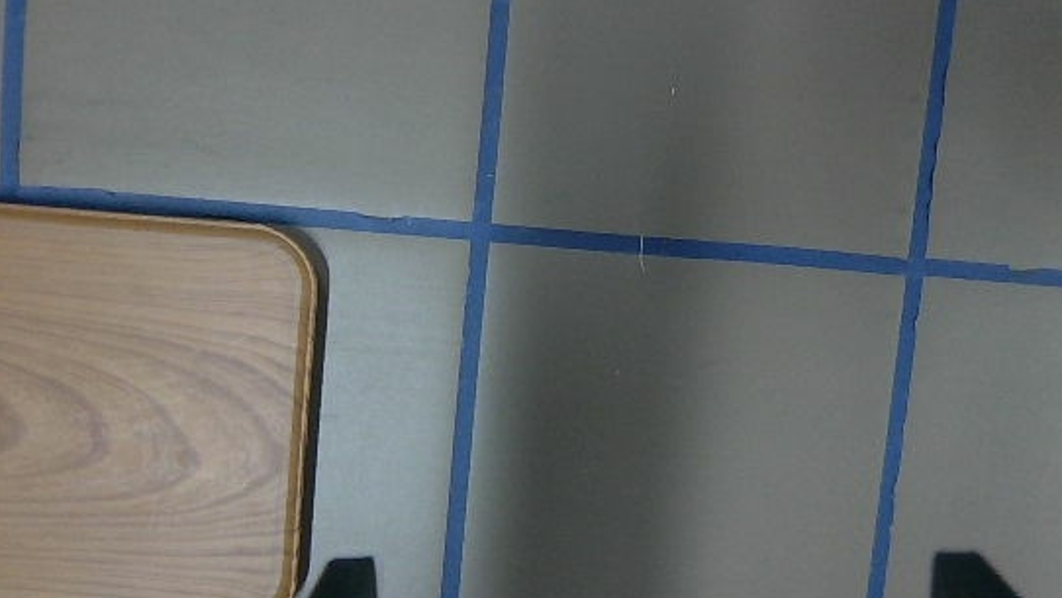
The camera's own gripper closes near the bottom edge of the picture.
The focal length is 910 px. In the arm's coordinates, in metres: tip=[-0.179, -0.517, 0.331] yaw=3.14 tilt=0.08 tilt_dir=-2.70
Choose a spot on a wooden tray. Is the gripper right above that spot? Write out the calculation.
Wooden tray: at (130, 355)
Going straight down, the gripper lands at: (555, 313)
Offset right in the image ≈ -0.224 m
Offset up in the image ≈ -0.017 m
Image right, in the arm's axes = (cos(yaw), sin(yaw)) = (cos(3.14), sin(3.14)) = (-1.000, 0.002)
Image up, in the arm's axes = (-sin(yaw), cos(yaw)) = (-0.002, -1.000)
Move = offset right * image right + offset up * image up = -0.224 * (-1.000, 0.002) + (-0.017) * (-0.002, -1.000) = (0.224, 0.017) m
Target = tip + move = (-0.179, -0.517) + (0.224, 0.017) = (0.045, -0.500) m
Length of the move = sqrt(0.224^2 + 0.017^2) = 0.225 m
Lined up (within 0.02 m)? 0.225 >= 0.02, so no
